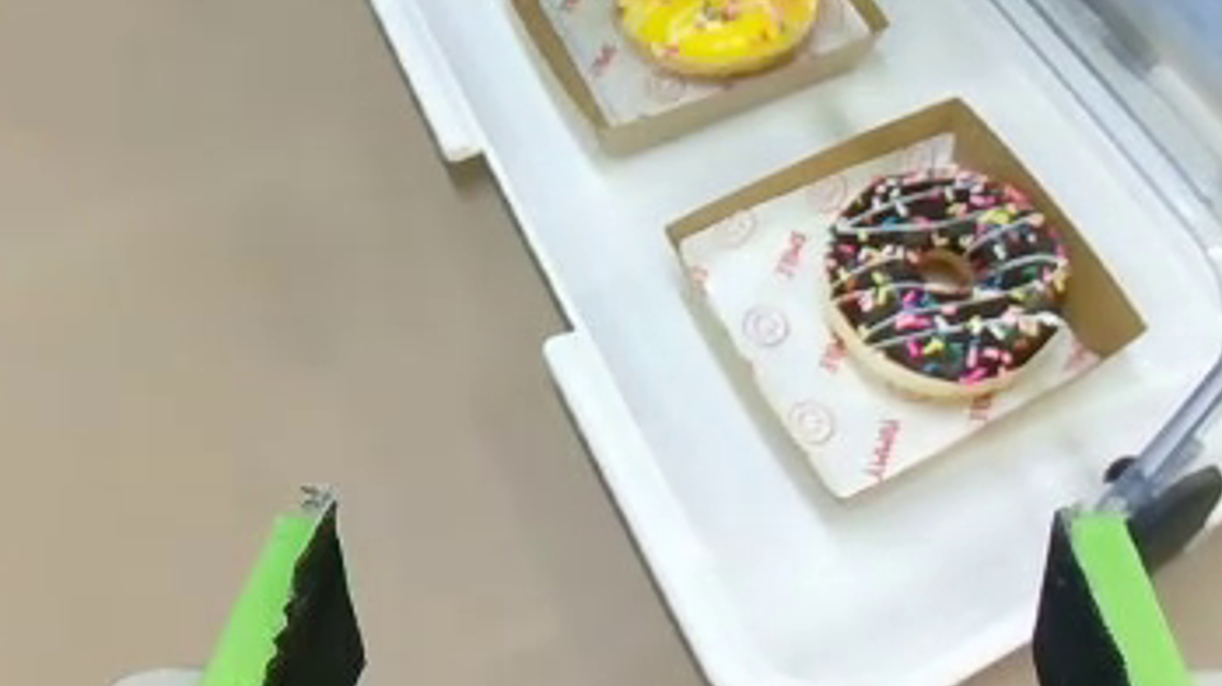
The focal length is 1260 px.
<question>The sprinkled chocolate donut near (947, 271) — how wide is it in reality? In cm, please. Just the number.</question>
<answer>9.1</answer>
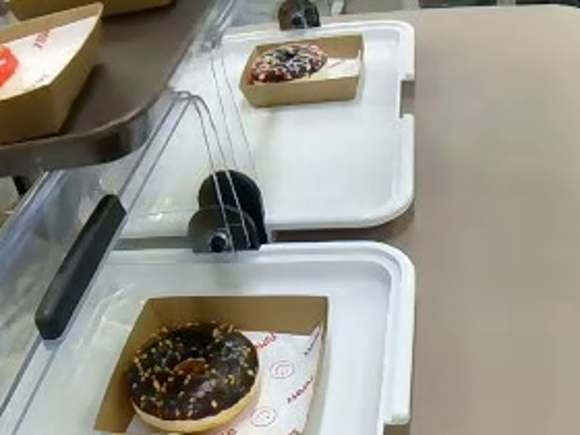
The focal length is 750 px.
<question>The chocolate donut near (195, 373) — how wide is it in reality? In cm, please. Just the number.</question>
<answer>9.1</answer>
